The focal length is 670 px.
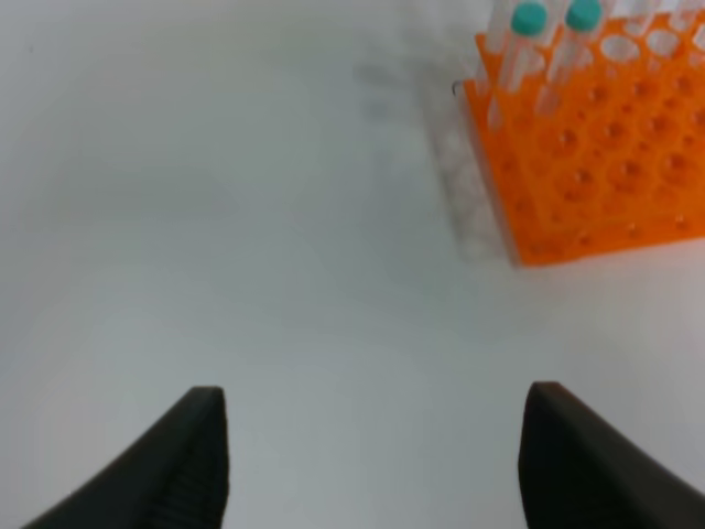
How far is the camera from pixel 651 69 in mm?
496

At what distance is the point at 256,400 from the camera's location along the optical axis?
410 mm

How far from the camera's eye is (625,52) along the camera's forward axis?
0.503 metres

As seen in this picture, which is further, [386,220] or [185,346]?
[386,220]

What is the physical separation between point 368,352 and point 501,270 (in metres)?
0.112

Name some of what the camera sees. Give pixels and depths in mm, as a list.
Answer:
- rack [595,165]: 444 mm

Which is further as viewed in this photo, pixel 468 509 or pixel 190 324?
pixel 190 324

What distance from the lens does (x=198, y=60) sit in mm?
539

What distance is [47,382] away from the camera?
0.408 meters

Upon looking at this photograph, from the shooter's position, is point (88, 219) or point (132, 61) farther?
point (132, 61)

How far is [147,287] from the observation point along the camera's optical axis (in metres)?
0.442

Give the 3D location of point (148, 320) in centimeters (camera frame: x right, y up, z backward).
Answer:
(-13.6, -3.4, -43.1)

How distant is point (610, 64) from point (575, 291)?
17.1 centimetres

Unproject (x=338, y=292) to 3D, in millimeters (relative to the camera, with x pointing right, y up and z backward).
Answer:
(-14, -17, -448)

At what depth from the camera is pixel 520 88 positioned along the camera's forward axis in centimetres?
46.4

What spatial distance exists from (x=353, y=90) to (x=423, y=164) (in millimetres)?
88

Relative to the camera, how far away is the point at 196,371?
0.416 m

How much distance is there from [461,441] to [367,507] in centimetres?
6.8
